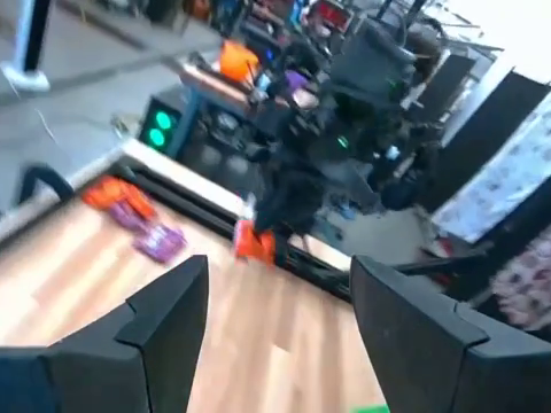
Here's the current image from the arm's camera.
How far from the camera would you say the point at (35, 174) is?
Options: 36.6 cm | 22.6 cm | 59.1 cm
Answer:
59.1 cm
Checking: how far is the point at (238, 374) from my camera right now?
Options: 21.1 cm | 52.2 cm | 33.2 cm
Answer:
52.2 cm
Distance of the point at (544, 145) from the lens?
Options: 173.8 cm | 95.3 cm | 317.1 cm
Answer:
317.1 cm
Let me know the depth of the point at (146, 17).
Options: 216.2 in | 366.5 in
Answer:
216.2 in
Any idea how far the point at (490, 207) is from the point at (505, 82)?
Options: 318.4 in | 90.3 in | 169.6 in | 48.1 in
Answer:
48.1 in
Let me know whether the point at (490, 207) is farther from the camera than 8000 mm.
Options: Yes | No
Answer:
No
